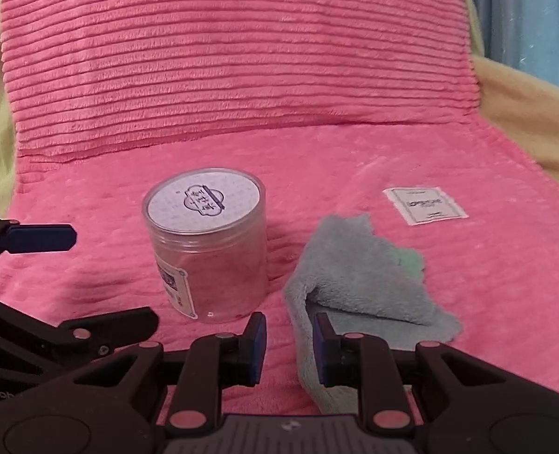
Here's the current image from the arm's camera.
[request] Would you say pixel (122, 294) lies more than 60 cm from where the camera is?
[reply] No
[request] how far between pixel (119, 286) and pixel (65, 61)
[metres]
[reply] Around 0.386 m
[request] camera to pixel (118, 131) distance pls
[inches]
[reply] Around 19.4 in
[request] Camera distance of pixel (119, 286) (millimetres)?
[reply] Around 277 mm
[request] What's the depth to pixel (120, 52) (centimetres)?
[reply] Around 43.0 cm
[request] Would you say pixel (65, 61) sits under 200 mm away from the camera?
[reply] No
